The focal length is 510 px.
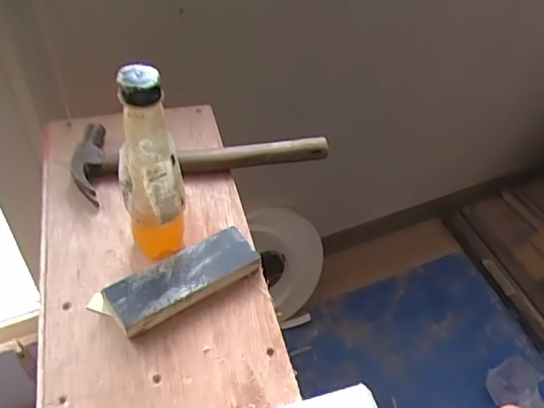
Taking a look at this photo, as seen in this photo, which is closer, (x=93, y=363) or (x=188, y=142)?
(x=93, y=363)

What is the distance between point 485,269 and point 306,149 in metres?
1.189

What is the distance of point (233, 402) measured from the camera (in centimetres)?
41.2

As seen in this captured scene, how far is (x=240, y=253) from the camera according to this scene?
488mm

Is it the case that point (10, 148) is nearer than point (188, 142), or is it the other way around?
point (188, 142)

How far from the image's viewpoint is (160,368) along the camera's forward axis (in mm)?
422

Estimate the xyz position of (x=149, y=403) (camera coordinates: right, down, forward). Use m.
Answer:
(-0.096, 0.157, 0.403)

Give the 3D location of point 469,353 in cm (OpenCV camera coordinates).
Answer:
(52.9, 40.0, 136.7)

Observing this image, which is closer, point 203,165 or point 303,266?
point 203,165

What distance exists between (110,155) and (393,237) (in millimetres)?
1261

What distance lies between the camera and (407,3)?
115.2 centimetres

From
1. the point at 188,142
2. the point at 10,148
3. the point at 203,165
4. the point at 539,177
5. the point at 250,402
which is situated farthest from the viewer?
the point at 539,177

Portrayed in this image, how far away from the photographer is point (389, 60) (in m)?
1.236

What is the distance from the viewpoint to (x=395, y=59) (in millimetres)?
1249

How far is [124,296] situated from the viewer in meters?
0.444

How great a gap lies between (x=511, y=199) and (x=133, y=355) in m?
1.740

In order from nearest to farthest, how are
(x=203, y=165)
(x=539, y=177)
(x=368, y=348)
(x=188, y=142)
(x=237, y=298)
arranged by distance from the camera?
1. (x=237, y=298)
2. (x=203, y=165)
3. (x=188, y=142)
4. (x=368, y=348)
5. (x=539, y=177)

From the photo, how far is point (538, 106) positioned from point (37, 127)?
1458mm

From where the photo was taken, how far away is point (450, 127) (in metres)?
1.517

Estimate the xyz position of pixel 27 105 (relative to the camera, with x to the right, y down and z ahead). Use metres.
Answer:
(-0.365, -0.146, 0.762)

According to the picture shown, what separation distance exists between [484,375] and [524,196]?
79.4 cm

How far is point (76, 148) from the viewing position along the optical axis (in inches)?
22.13

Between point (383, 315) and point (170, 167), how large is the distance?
3.688 feet
